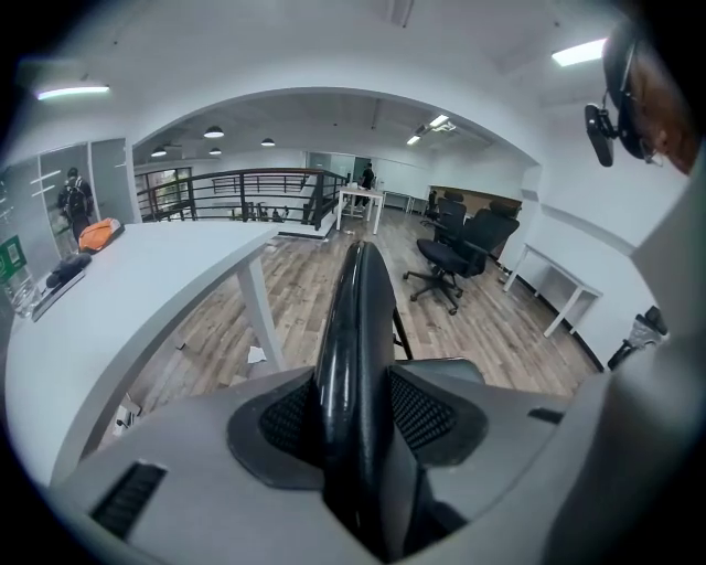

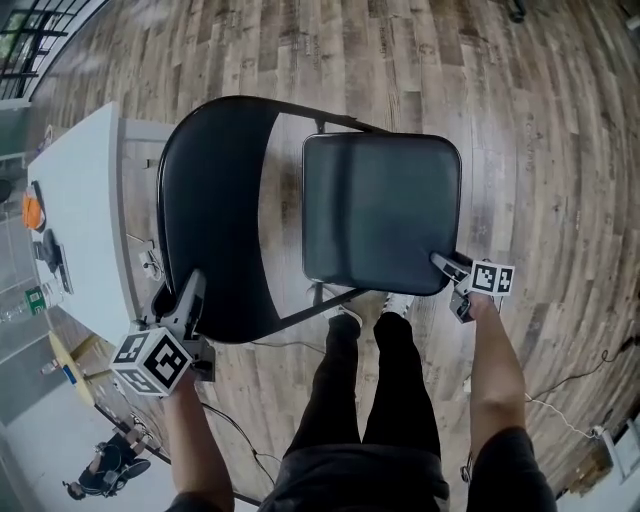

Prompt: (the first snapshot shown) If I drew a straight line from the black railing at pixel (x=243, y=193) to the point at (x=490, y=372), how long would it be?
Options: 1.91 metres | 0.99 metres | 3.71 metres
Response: 3.71 metres

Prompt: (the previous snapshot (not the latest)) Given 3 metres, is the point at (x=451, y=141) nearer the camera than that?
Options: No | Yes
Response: No

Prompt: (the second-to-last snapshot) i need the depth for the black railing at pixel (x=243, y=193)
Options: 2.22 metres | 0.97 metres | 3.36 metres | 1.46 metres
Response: 2.22 metres

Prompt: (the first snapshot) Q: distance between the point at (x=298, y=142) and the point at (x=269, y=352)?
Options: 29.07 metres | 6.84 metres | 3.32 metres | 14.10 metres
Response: 6.84 metres

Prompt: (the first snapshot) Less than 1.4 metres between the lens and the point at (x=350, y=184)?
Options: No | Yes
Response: No

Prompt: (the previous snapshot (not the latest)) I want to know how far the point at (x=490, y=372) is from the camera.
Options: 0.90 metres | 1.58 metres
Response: 0.90 metres

